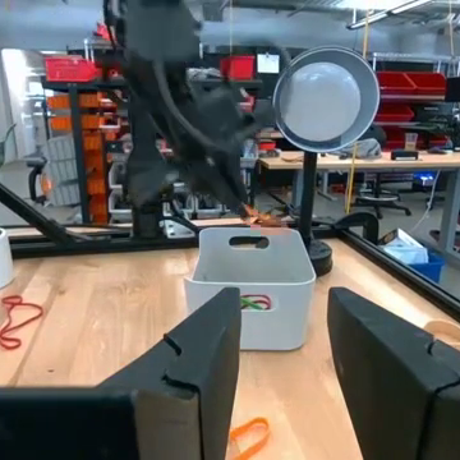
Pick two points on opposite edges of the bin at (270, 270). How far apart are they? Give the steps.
Real size ~ 12.7 cm
Opposite edges: (184, 287), (312, 290)
Apparent size = sqrt((312 - 184)**2 + (290 - 287)**2) = 128 px
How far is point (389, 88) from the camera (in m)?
4.24
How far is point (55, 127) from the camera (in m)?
2.66
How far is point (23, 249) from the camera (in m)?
0.69
